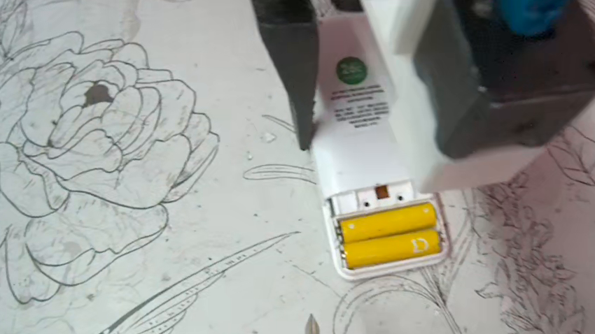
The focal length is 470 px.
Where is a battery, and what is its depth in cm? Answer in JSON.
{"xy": [411, 245], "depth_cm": 21.0}
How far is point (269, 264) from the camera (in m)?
0.221
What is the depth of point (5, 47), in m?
0.265
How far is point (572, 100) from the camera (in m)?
0.099
